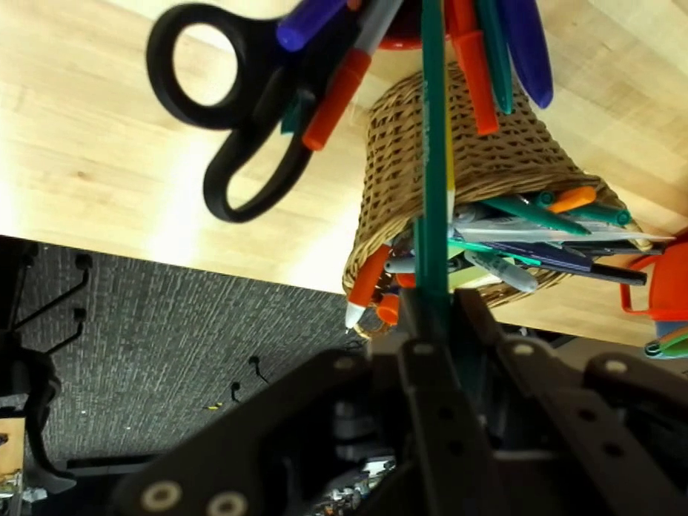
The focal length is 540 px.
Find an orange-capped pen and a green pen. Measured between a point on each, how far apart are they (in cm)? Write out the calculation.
Orange-capped pen: at (577, 197), depth: about 26.2 cm
Green pen: at (514, 204), depth: about 27.3 cm
Gap across the image: about 2.7 cm
Depth gap = 27.3 - 26.2 = 1.1 cm
Straight-line distance = sqrt(gap across the image^2 + depth gap^2) = sqrt(2.7^2 + 1.1^2) = 2.9 cm
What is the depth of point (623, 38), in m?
0.35
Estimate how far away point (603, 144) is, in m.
0.45
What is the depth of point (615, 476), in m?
0.08
